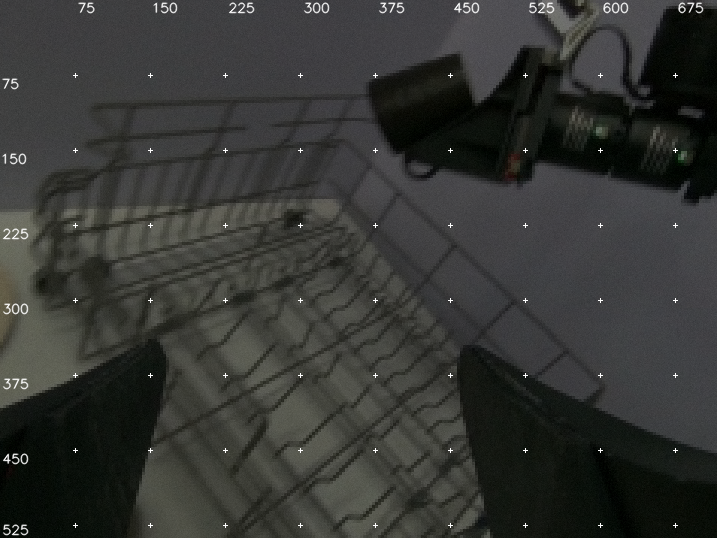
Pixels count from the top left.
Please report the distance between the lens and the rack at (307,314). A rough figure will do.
29 in.

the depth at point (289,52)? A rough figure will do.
27 in.

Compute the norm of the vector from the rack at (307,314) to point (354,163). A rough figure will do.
14 in.

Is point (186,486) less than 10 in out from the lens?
No.

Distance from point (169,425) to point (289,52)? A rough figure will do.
19 in.

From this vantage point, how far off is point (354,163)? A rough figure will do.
38 in.

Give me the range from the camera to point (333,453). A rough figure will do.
23 in.

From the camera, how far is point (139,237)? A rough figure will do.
27 in.

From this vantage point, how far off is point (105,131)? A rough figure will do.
24 in.

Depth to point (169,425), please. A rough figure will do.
21 in.

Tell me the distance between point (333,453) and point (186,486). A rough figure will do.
7 in.

